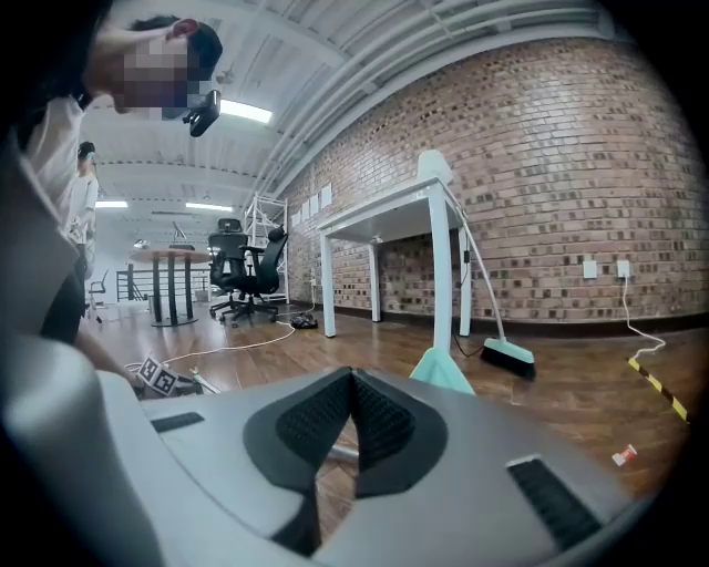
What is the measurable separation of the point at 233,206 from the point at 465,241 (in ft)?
19.94

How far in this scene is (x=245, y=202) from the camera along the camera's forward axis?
374.4cm

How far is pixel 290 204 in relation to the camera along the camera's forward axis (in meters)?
2.78

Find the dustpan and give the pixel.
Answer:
(445, 372)

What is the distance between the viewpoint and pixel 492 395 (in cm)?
36.8

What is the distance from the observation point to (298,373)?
639mm

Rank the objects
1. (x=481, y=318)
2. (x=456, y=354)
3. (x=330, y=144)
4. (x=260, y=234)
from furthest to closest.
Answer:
(x=260, y=234), (x=330, y=144), (x=481, y=318), (x=456, y=354)

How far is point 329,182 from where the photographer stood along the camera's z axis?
1936 mm

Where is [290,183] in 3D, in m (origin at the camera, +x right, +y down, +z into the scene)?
(-1.191, -1.882, 2.819)

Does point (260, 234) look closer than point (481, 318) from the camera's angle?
No

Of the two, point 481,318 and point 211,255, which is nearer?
point 481,318

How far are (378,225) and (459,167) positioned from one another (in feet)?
2.46

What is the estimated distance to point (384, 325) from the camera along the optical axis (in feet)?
4.33

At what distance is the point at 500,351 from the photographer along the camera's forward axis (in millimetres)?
509

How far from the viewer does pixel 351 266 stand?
5.589 feet

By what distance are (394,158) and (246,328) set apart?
2002mm

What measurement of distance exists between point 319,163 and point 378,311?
2.20m

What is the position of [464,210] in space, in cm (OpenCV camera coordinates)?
(72.4, -46.2, 92.6)
